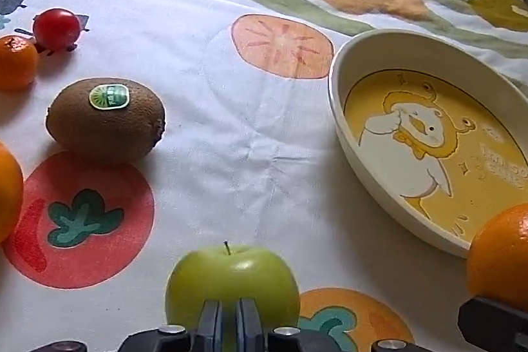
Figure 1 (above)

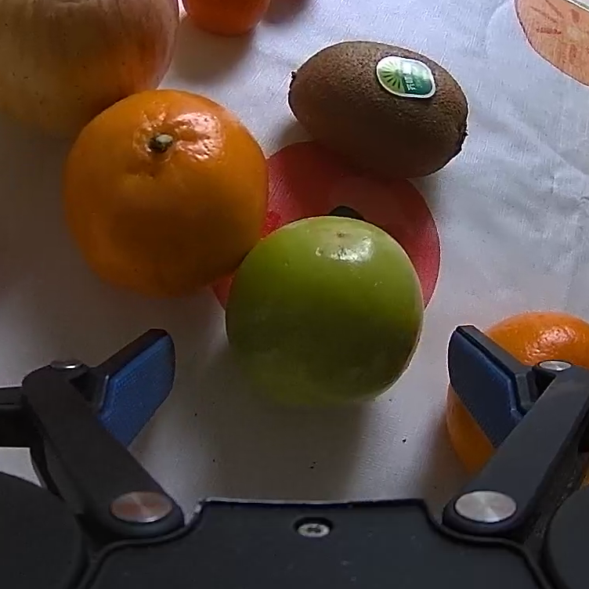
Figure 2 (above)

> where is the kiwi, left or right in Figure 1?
Left
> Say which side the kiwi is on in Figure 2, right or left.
Right
